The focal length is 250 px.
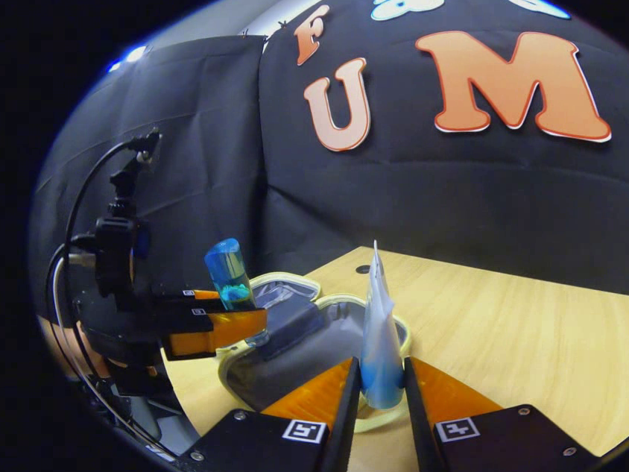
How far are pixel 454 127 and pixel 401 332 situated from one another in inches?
17.59

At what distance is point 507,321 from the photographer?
1.018ft

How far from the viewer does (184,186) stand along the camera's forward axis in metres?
0.738

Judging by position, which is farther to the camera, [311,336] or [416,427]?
[311,336]

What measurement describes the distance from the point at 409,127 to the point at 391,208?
250 mm

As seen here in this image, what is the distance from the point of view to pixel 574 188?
23.0 cm

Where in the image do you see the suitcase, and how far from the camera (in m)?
[293,346], 0.398 m

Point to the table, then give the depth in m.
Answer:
(539, 338), 0.239 m

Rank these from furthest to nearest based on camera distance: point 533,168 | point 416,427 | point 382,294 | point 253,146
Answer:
point 253,146 > point 533,168 > point 382,294 > point 416,427

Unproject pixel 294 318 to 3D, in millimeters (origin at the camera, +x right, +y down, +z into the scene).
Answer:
(-41, 161, 406)

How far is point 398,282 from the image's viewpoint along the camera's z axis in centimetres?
54.9

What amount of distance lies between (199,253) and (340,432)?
856 mm

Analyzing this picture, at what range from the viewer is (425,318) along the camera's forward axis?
40.3 centimetres

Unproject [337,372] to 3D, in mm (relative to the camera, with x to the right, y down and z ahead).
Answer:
(8, 85, 114)

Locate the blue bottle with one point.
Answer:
(229, 275)

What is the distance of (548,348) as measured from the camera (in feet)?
0.689

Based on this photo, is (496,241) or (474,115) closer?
(474,115)

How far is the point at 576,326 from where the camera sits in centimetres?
20.8

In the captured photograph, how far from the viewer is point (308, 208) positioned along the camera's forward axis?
87.1 cm

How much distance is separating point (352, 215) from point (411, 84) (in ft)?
1.517
